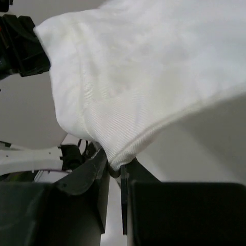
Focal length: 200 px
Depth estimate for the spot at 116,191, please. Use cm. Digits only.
63.6
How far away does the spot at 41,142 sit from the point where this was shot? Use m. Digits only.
0.975
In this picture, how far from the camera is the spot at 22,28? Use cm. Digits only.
36.5
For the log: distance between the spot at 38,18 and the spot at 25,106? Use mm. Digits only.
355
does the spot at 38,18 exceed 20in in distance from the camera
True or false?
true
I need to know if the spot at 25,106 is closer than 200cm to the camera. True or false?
true
